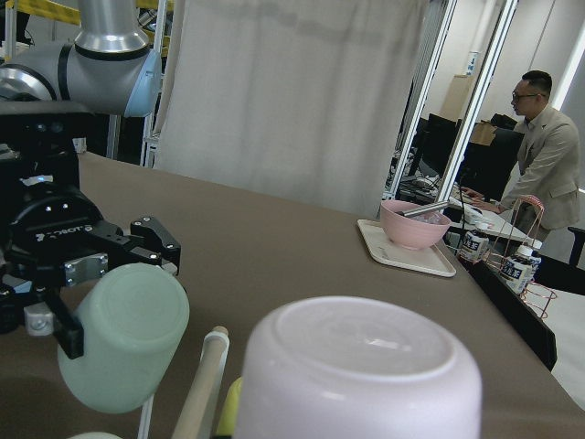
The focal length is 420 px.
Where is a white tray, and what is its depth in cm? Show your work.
Position in the image: (430, 261)
Endpoints: (363, 236), (455, 273)
Apparent size = √((455 − 363)² + (273 − 236)²) = 99 px
True size ≈ 25.6 cm
Depth = focal length × true size ÷ apparent size = 420 × 25.6 ÷ 99 = 108.6 cm
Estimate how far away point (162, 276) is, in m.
0.294
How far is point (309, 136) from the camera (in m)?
1.927
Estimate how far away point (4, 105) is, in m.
0.324
